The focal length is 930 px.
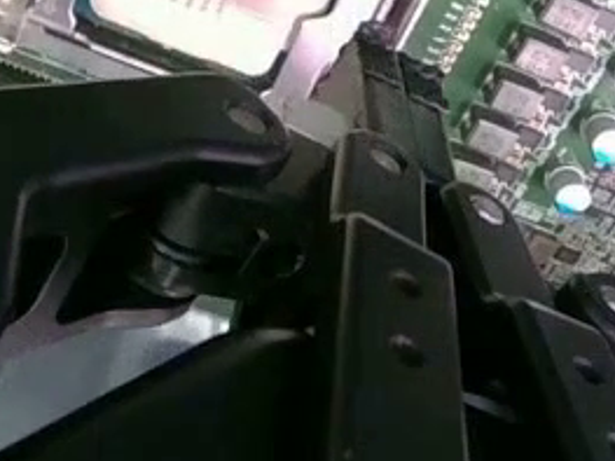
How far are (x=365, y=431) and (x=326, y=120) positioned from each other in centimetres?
7.1

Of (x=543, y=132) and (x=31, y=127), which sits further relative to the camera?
(x=543, y=132)

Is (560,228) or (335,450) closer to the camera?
(335,450)

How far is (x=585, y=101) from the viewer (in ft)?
0.646

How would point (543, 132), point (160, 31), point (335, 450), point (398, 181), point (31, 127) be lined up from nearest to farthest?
point (335, 450) < point (31, 127) < point (398, 181) < point (160, 31) < point (543, 132)

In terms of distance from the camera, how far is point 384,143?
0.122 metres

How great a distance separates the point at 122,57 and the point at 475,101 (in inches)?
2.94

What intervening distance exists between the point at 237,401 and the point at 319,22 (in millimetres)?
114

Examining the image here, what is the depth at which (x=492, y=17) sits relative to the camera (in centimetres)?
18.6

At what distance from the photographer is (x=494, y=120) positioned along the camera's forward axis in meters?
0.193

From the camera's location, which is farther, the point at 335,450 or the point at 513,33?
the point at 513,33

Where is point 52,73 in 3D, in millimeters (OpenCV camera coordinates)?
(-54, -34, 196)

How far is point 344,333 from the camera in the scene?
8.2 centimetres

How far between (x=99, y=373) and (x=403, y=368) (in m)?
0.141

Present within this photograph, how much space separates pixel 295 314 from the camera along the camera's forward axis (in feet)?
0.315

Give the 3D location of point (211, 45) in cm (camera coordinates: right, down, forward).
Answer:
(-1.9, -3.7, 18.3)

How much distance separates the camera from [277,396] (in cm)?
8.2

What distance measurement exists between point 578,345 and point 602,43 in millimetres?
109

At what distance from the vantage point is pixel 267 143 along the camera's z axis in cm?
10.9

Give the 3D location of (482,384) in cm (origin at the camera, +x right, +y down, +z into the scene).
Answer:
(1.9, 1.6, 10.0)

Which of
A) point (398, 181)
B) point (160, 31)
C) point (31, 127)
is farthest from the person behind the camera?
point (160, 31)

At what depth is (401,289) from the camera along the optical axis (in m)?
0.094

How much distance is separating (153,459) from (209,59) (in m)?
0.125
